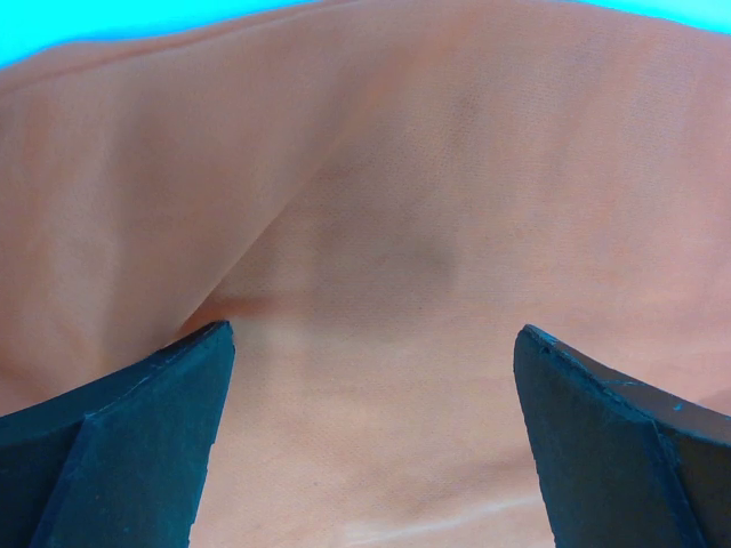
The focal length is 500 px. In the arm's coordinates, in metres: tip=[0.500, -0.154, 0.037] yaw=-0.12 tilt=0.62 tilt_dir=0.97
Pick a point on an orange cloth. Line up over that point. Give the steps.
Orange cloth: pixel (385, 177)
Going straight down, the gripper lands at: (352, 317)
Gap right in the picture: about 0.010 m
Gap up in the picture: about 0.045 m
Picture right, in the arm's axes = (cos(yaw), sin(yaw)) = (cos(-0.12), sin(-0.12)) = (0.993, -0.120)
Picture up, in the arm's axes = (-sin(yaw), cos(yaw)) = (0.120, 0.993)
Move = gap right * picture right + gap up * picture up = 0.010 * (0.993, -0.120) + 0.045 * (0.120, 0.993) = (0.015, 0.043) m
Target = tip + move = (0.500, -0.154) + (0.015, 0.043) = (0.515, -0.111) m
Length of the move = sqrt(0.015^2 + 0.043^2) = 0.046 m
Lined up to begin with (within 0.02 m)? 0.046 >= 0.02, so no
